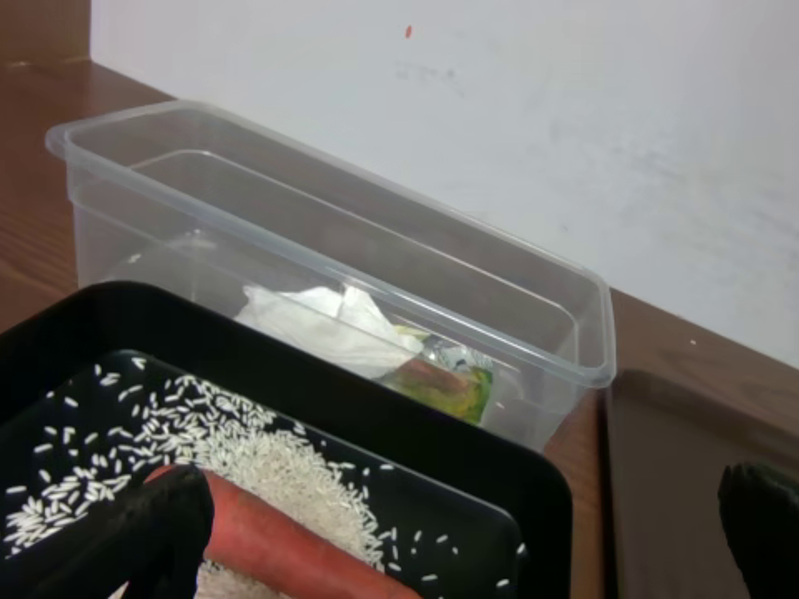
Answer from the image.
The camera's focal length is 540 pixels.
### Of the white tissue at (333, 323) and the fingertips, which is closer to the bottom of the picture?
the fingertips

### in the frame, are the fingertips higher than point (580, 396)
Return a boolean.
false

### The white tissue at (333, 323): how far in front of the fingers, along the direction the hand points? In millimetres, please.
197 millimeters

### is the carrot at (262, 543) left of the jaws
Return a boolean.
true

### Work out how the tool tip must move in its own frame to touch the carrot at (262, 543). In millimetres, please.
80 millimeters to the left, 108 millimeters down, 77 millimeters forward

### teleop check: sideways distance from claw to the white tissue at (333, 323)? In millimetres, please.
75 millimeters to the left

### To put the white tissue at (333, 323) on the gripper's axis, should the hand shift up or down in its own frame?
down

